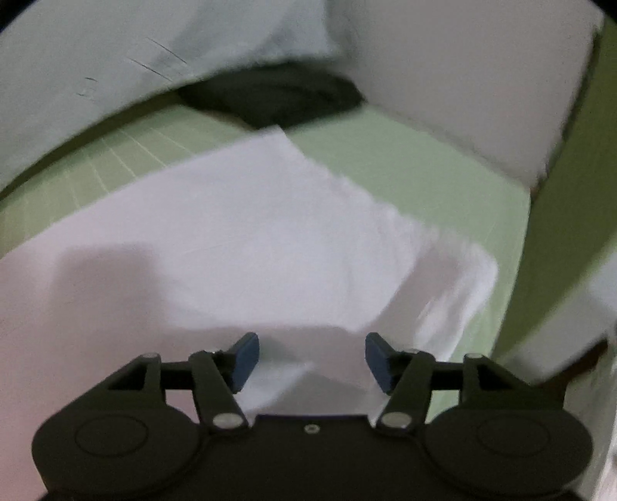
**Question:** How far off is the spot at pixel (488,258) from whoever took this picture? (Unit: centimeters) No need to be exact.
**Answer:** About 21 cm.

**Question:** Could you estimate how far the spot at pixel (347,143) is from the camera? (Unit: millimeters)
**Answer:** Close to 349 mm.

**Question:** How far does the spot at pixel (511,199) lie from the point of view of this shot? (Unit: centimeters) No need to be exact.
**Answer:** About 33 cm.

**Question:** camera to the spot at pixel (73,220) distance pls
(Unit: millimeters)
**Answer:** The camera is 204 mm from the spot at pixel (73,220).

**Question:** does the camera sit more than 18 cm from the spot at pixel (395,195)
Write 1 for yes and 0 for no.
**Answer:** 1

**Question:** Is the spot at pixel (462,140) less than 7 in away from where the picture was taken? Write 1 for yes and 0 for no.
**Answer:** 0

